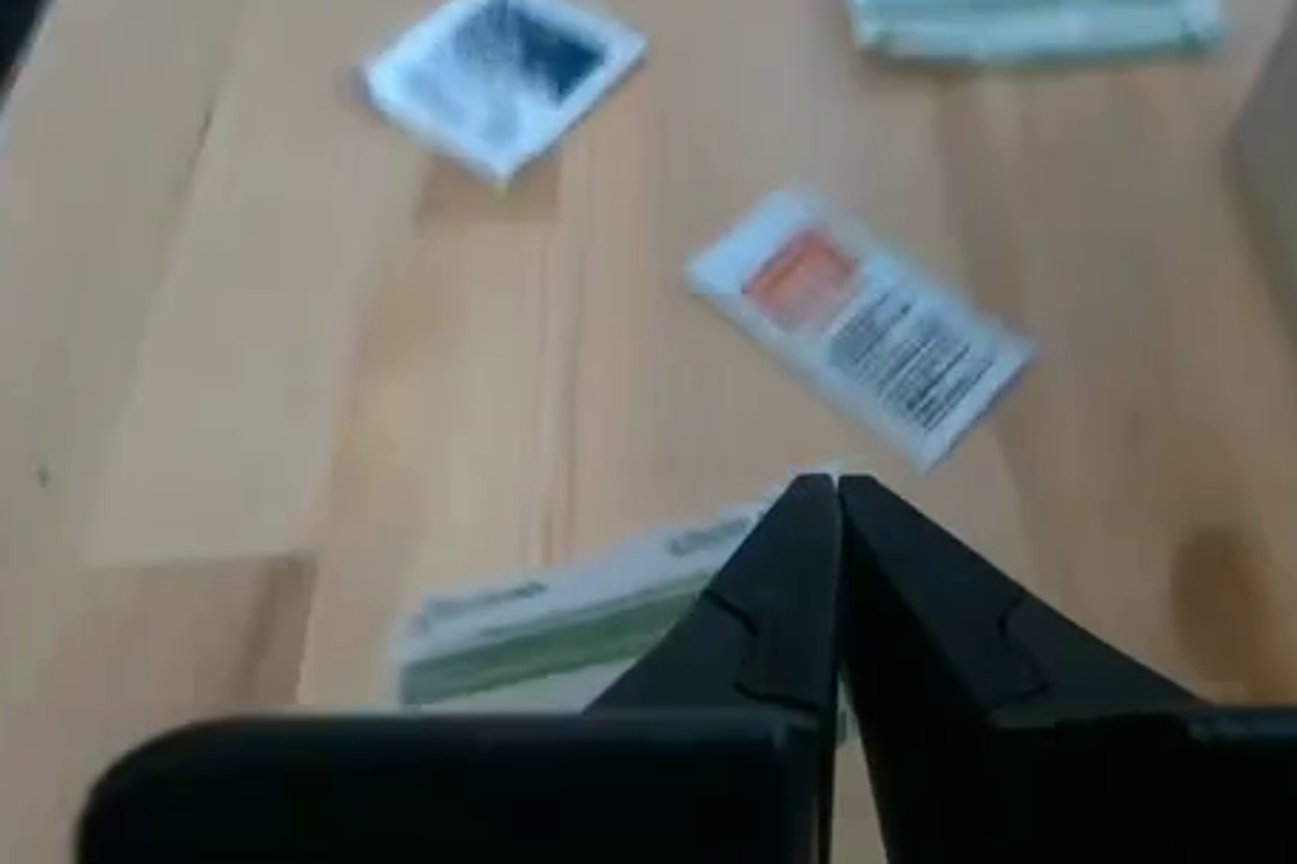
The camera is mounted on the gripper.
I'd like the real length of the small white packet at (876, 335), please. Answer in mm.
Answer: 64
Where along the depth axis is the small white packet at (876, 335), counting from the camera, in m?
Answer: 0.183
